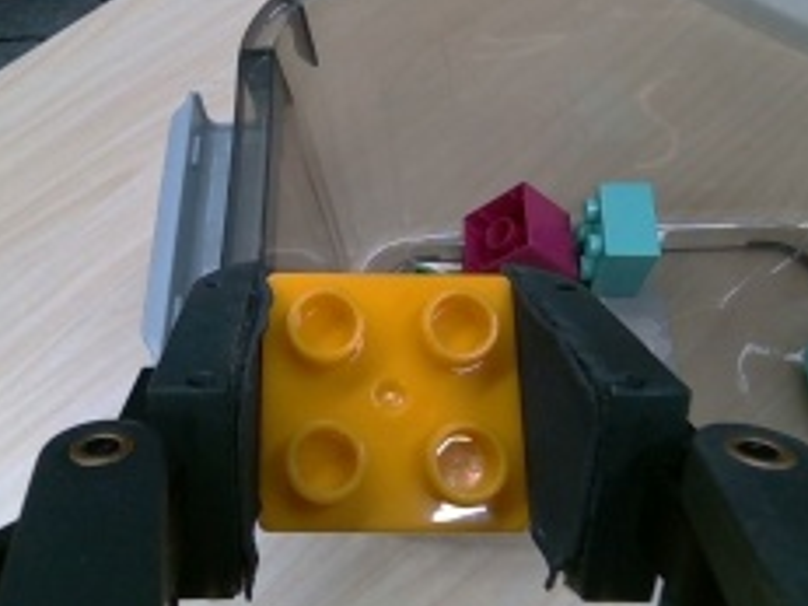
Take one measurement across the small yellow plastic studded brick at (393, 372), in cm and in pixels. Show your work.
Physical size ≈ 3.0 cm
Edges: (393, 278), (393, 530)
Apparent size = 530 - 278 = 252 px
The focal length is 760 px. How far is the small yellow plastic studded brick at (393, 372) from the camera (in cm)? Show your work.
Depth = focal length × physical size / apparent size = 760 × 3.0 / 252 = 9.0 cm
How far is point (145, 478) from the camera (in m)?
0.066
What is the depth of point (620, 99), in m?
0.263
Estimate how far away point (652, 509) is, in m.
0.074
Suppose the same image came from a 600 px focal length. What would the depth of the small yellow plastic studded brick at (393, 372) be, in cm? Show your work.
Depth = focal length × physical size / apparent size = 600 × 3.0 / 252 = 7.1 cm
